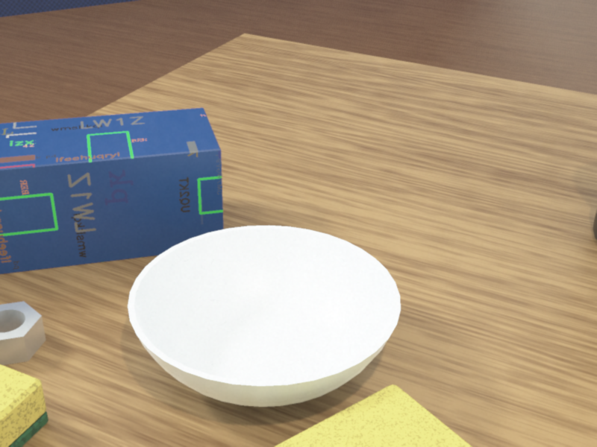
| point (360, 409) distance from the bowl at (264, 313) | 5 inches. |
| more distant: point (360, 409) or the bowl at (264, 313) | The bowl at (264, 313). |
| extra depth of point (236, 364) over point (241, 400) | 2 inches. |
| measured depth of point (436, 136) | 27 inches. |
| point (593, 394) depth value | 16 inches. |
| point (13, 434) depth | 14 inches. |
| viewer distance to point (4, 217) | 19 inches. |
